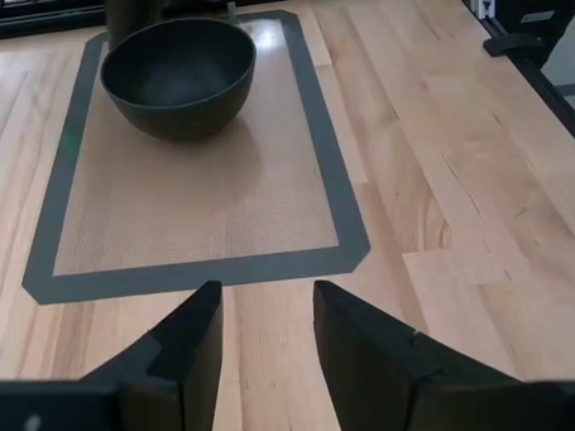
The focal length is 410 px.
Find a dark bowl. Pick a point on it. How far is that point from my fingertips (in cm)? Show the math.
Where the fingertips would meet: pixel (271, 303), depth: about 11.0 cm
Dark bowl: pixel (177, 68), depth: about 45.2 cm
Forward = object depth - fingertip depth = 45.2 - 11.0 = 34.2 cm
Right of the fingertips: about -7.2 cm
Down from the fingertips: about -19.9 cm
Distance = sqrt(forward^2 + right^2 + down^2) = sqrt(34.2^2 + (-7.2)^2 + (-19.9)^2) = 40.2 cm
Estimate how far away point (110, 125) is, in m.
0.460
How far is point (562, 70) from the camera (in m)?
1.639
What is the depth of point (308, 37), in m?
0.524
